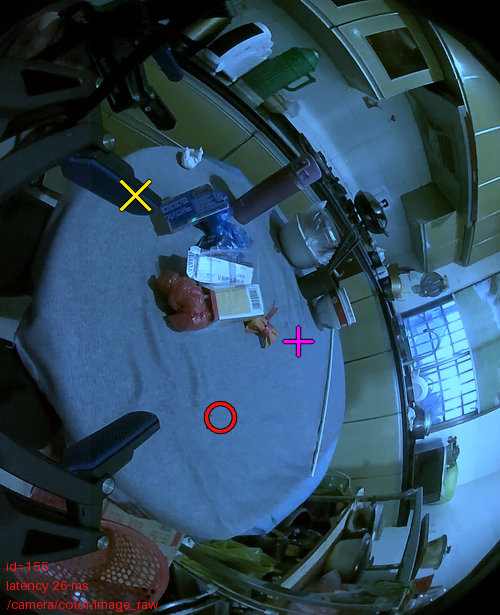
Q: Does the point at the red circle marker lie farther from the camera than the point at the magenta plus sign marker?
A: No
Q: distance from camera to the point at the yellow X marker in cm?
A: Roughly 9 centimetres
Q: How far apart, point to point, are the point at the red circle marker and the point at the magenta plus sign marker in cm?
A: Roughly 31 centimetres
